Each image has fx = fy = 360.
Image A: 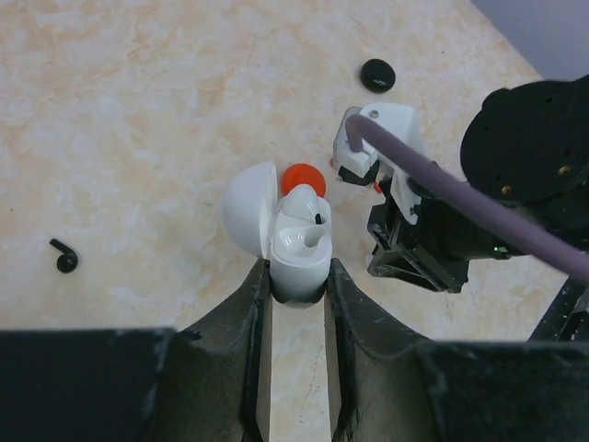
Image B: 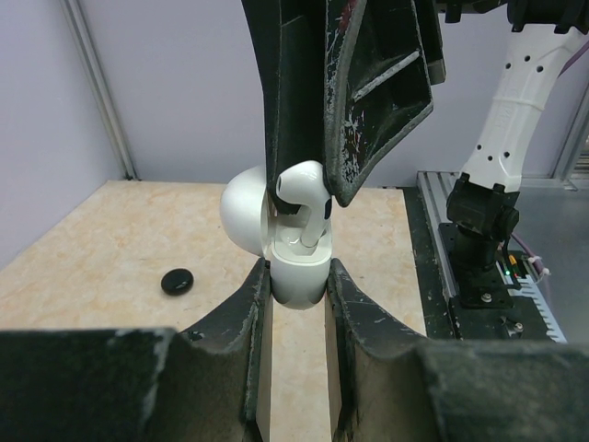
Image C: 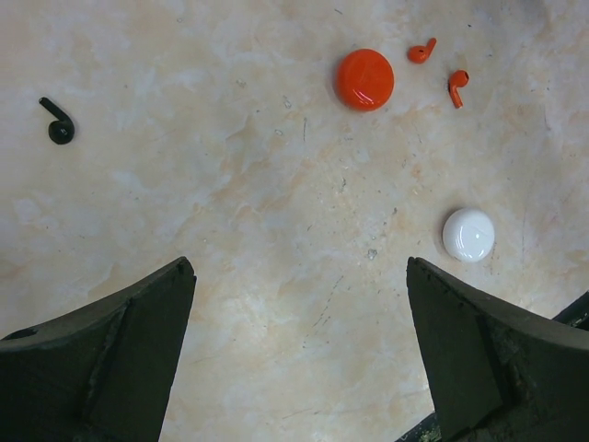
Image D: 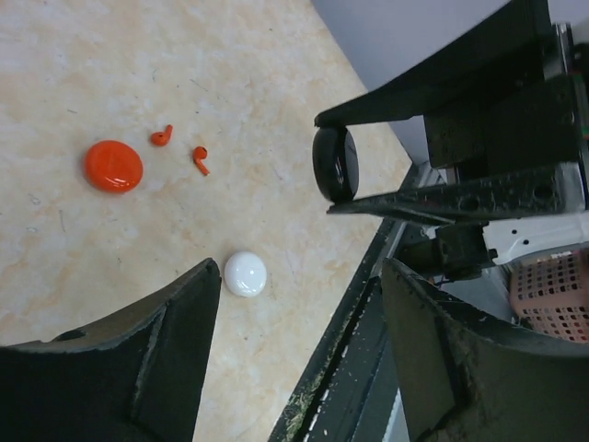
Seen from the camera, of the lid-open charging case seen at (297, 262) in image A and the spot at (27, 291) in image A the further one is the spot at (27, 291) in image A.
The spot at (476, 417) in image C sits 9 centimetres from the camera.
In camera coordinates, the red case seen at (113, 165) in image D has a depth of 32 centimetres.
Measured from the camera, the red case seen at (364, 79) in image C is 29 centimetres away.
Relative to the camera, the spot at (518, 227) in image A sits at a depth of 10 centimetres.
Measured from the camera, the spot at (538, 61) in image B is 40 centimetres away.
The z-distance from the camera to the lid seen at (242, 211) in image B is 11 centimetres.
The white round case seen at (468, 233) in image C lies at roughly 32 centimetres from the camera.
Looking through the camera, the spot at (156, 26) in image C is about 26 centimetres away.
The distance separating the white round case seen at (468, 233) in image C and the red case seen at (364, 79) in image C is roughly 16 centimetres.
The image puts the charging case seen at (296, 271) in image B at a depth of 12 centimetres.
